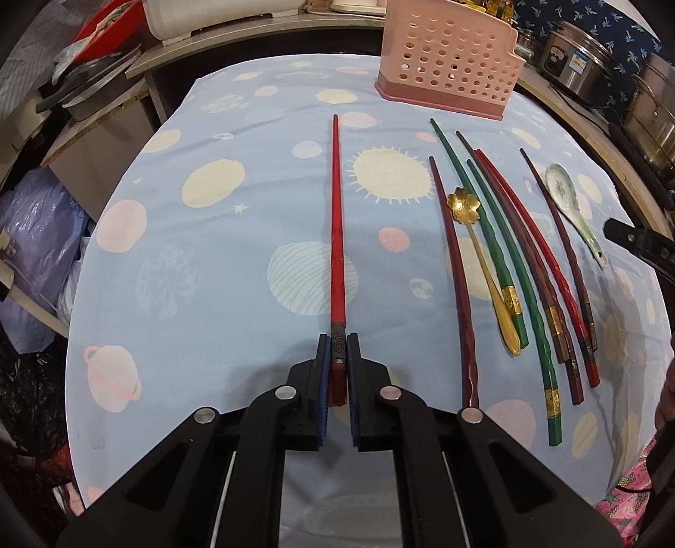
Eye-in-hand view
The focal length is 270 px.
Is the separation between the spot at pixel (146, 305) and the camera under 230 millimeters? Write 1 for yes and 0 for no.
1
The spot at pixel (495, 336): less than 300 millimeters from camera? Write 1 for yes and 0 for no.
1
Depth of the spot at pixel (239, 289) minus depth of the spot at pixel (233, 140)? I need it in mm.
-67 millimeters
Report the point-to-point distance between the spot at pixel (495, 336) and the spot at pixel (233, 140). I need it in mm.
256 millimeters
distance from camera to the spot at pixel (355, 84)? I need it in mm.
280 millimeters
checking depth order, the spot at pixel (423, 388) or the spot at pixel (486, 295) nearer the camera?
the spot at pixel (423, 388)
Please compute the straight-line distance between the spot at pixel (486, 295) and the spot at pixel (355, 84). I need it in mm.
300 millimeters
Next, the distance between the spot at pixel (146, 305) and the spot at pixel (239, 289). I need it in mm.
64 millimeters
